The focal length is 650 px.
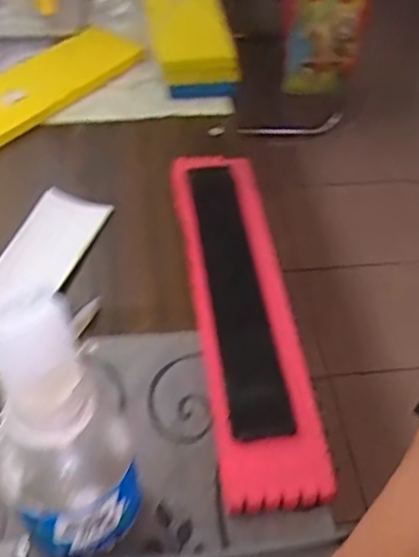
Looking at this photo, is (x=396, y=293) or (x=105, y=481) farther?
(x=396, y=293)

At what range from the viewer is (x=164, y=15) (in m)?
0.86

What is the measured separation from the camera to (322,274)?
4.470 feet

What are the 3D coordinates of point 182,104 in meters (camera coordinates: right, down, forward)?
(-0.027, -0.178, 0.690)

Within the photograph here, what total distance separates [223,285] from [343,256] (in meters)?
1.30

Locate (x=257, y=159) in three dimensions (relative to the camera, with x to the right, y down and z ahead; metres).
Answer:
(0.125, -0.304, 1.697)

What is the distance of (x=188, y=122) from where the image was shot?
0.67 metres

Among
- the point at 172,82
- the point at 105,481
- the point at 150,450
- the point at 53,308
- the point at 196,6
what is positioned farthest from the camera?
the point at 196,6

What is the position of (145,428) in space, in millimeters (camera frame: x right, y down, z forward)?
(-42, 99, 420)

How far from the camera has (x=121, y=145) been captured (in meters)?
0.62

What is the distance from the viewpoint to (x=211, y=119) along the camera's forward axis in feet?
2.19

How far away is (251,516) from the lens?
37.7cm

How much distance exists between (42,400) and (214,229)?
10.92 inches

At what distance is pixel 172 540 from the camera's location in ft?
1.21

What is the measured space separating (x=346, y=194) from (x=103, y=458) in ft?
4.51

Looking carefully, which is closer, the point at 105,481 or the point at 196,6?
the point at 105,481

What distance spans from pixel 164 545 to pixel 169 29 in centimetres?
68.1

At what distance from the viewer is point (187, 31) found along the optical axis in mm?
841

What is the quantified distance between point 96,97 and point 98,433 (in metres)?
0.49

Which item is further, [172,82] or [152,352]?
[172,82]

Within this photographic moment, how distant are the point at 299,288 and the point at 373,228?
0.40 m

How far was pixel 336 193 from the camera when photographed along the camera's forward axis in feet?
5.28

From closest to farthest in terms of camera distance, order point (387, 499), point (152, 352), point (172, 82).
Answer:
point (387, 499) → point (152, 352) → point (172, 82)
